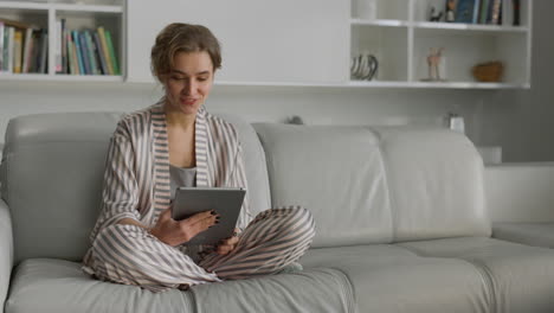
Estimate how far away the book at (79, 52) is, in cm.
367.8
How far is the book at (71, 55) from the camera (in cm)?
366.2
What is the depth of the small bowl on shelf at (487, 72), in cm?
452.0
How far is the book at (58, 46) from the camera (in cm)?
362.7
